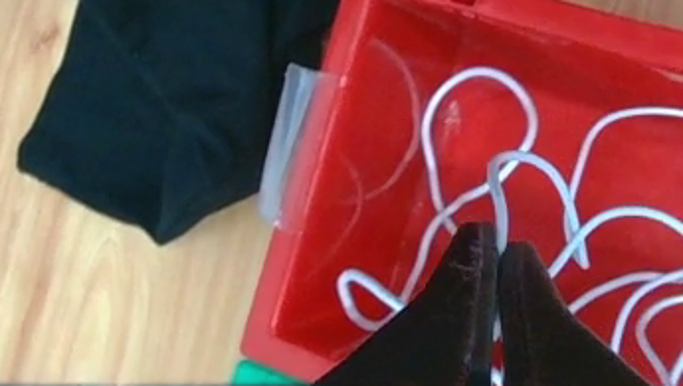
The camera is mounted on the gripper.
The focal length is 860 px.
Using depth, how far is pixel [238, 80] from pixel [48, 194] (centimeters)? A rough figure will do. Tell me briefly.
From pixel [238, 80] to pixel [48, 194] it is 14cm.

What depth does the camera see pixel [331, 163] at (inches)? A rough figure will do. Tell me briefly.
The depth of pixel [331, 163] is 10in.

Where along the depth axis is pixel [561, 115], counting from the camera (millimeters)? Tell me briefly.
The camera is separated from pixel [561, 115] by 285mm.

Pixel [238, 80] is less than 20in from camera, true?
Yes

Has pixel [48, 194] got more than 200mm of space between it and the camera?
Yes

